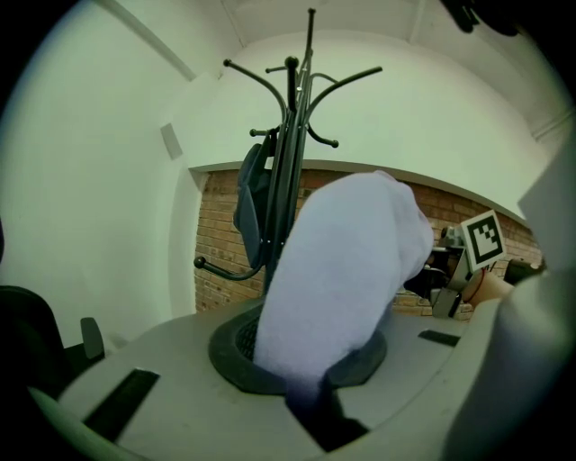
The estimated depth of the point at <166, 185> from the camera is 0.673 m.
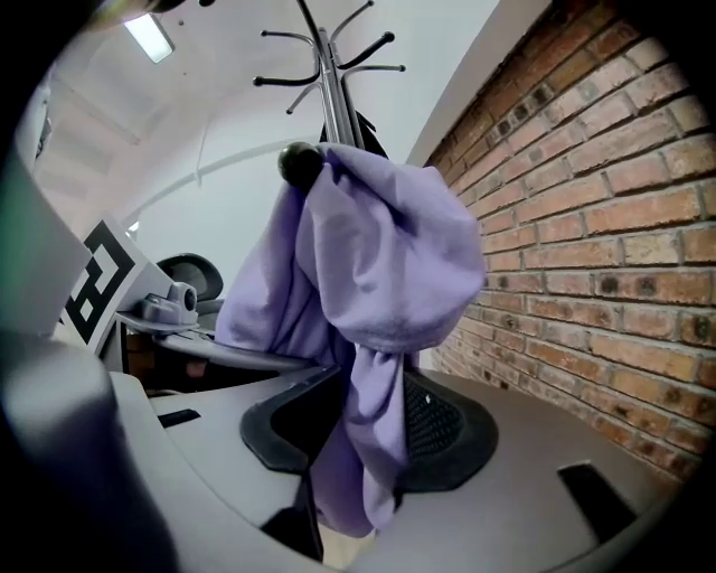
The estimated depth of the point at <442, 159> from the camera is 0.547 m.
